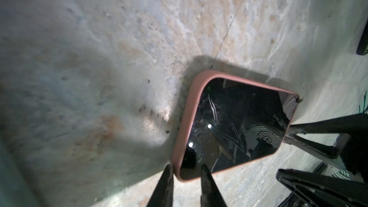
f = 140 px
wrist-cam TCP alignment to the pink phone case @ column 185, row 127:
0 inches to the right / 1 inch up
